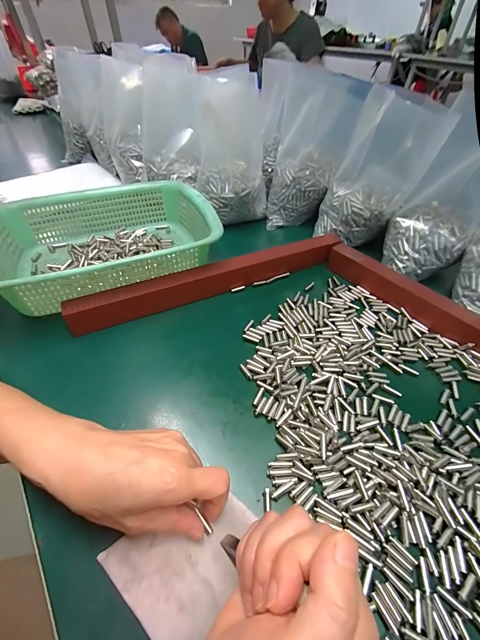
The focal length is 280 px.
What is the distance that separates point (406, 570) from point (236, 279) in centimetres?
33.1

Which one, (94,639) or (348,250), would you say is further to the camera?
(348,250)

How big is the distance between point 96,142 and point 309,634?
0.86 m

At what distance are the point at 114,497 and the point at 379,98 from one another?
54.3 cm

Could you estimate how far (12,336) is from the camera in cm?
33.5

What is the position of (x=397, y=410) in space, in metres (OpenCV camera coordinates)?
(0.155, 0.090, 0.281)

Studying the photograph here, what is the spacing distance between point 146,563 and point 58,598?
2.22 inches

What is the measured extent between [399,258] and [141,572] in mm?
445

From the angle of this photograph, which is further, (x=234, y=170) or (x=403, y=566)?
(x=234, y=170)

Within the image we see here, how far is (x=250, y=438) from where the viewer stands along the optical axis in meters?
0.27

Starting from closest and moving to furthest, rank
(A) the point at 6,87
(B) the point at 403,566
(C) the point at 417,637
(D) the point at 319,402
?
1. (C) the point at 417,637
2. (B) the point at 403,566
3. (D) the point at 319,402
4. (A) the point at 6,87

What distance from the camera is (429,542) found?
0.682 ft

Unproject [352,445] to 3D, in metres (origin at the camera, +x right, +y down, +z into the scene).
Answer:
(0.100, 0.112, 0.253)

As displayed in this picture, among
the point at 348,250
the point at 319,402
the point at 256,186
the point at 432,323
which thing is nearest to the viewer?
the point at 319,402

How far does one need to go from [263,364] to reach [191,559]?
0.18 meters

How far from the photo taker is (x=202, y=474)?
0.19 m

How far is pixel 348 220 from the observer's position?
0.45 meters

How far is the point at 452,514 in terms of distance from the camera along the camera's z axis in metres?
0.22

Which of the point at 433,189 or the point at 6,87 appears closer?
the point at 433,189

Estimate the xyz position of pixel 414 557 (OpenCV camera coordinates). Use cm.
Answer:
(12.4, 16.9, 20.2)

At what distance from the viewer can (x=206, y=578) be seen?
19.4cm

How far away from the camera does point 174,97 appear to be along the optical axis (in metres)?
0.50

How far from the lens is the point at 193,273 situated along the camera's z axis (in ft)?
1.26
